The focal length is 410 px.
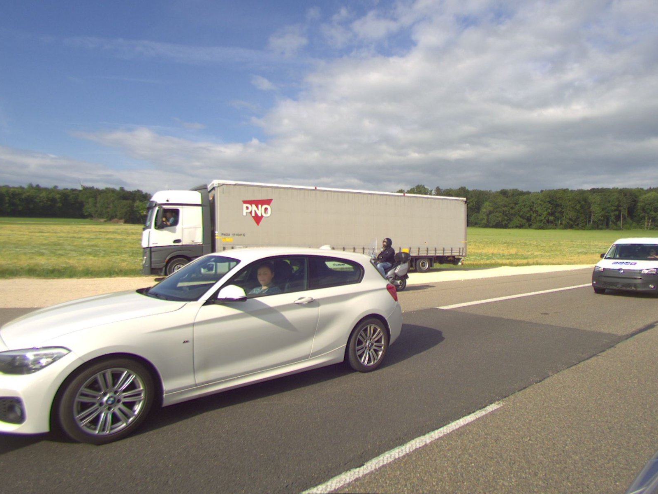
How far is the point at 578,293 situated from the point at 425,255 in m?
9.63

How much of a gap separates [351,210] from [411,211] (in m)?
3.52

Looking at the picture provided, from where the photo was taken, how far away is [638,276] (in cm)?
1151

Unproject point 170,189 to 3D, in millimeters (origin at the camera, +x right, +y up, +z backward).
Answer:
(-6414, 2264, -16836)

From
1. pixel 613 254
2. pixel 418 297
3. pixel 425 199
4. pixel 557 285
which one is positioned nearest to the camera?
pixel 418 297

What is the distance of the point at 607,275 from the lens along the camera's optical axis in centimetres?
1191

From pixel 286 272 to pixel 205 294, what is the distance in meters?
1.70

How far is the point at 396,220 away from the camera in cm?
2083

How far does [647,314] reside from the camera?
836 cm

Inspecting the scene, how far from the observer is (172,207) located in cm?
1677

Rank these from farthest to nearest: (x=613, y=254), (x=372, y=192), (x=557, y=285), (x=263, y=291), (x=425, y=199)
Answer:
(x=425, y=199)
(x=372, y=192)
(x=557, y=285)
(x=613, y=254)
(x=263, y=291)

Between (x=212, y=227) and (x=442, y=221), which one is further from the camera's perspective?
(x=442, y=221)

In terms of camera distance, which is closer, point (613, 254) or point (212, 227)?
point (613, 254)

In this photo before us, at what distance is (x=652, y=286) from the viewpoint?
439 inches

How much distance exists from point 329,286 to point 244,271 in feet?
3.15

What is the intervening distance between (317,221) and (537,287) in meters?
9.72

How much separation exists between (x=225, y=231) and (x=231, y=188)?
1.77 meters

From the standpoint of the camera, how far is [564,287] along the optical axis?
45.6 ft

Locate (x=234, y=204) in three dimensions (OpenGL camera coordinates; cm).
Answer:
(-405, 175, -1766)

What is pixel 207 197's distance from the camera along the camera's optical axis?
56.6 ft

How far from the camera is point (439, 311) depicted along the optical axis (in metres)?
8.97

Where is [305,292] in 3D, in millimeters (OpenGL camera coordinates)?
(-243, -458, -4271)

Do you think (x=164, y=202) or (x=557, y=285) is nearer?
(x=557, y=285)
